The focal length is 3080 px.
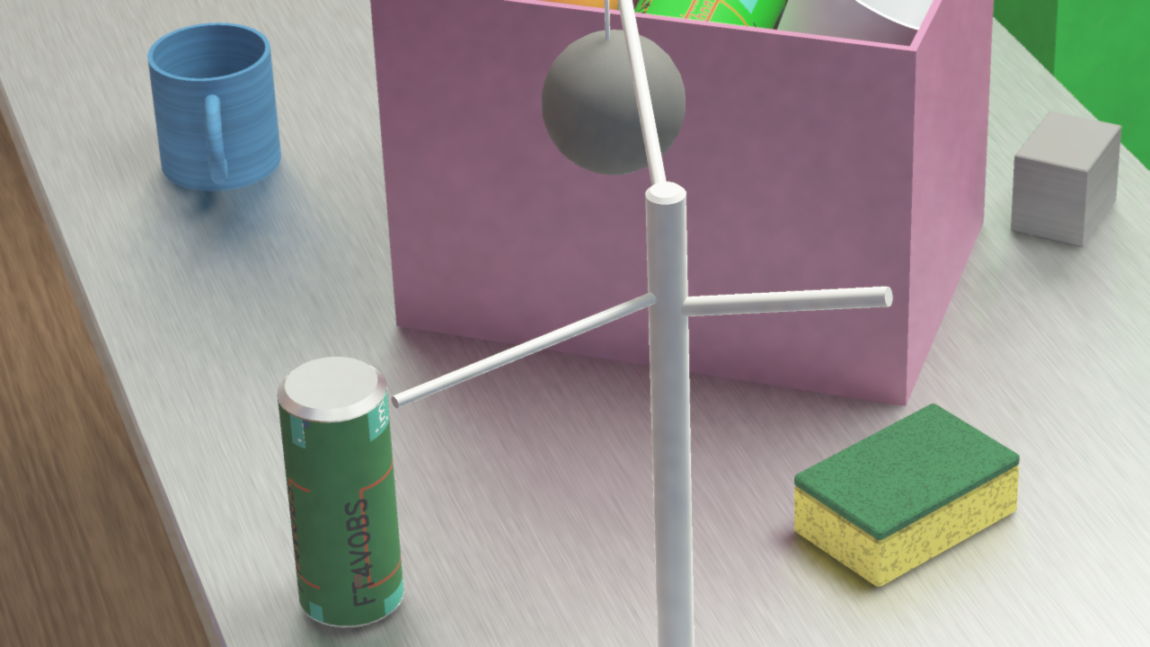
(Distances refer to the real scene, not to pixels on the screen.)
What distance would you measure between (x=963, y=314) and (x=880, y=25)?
204 millimetres

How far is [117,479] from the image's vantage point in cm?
275.0

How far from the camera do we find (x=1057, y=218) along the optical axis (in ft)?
5.949

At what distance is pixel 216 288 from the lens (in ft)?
5.947

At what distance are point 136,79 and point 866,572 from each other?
2.321 ft

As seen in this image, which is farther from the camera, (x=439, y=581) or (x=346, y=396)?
(x=439, y=581)

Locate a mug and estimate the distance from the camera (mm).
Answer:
(215, 106), 1856 mm

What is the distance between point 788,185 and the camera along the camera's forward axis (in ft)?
5.362

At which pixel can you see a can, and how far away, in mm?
[341, 491], 1490 mm

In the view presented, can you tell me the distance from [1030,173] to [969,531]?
304 mm

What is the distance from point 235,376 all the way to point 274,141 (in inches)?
9.18

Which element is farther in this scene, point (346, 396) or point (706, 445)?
point (706, 445)

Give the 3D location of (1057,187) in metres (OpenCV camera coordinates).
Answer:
(0.283, -0.080, 1.802)

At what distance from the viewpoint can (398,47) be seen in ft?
5.470

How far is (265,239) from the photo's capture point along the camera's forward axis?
1857 mm

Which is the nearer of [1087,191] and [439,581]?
[439,581]

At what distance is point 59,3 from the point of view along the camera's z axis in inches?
83.76

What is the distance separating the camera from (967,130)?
1.743 m

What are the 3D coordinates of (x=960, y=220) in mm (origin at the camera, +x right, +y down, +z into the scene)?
(222, -59, 1767)
